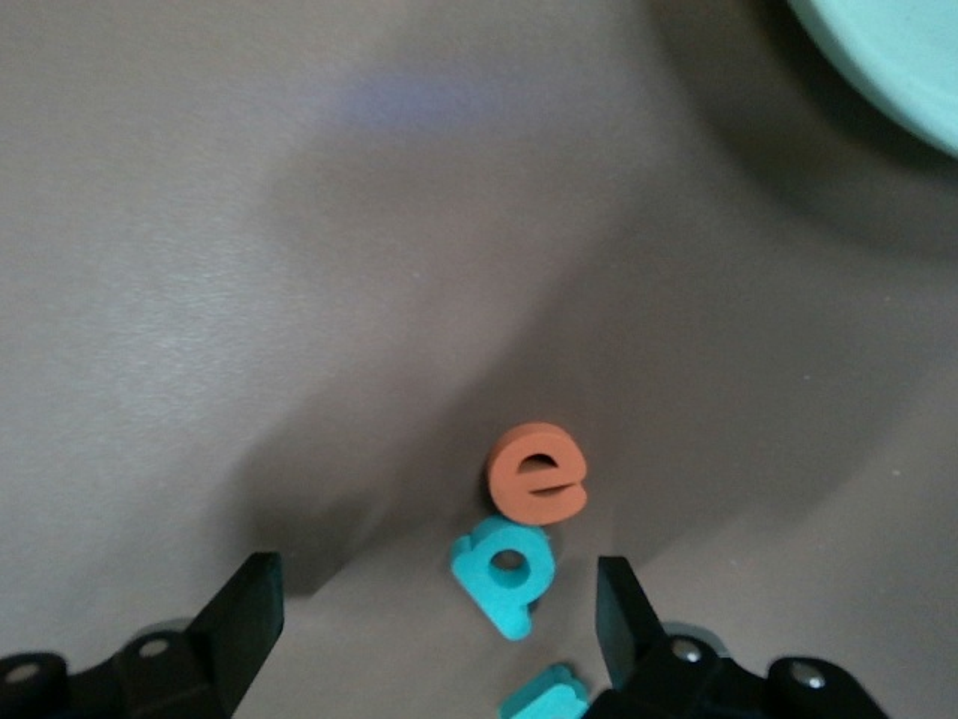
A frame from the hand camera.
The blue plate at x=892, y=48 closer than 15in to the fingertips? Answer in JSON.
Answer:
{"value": true}
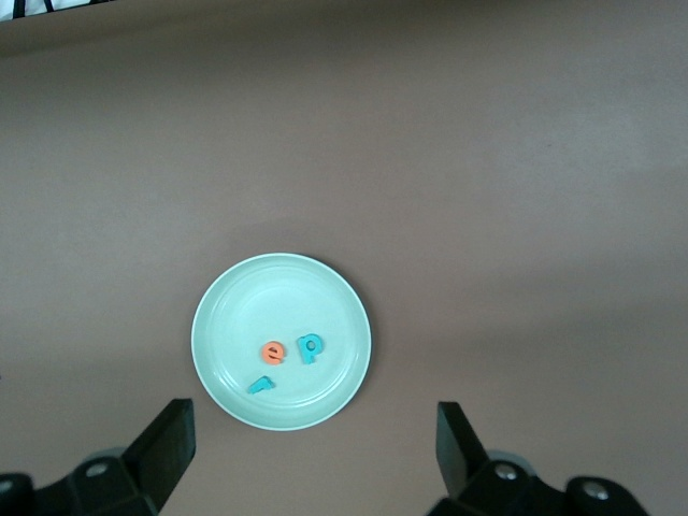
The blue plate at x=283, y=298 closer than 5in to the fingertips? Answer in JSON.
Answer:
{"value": false}
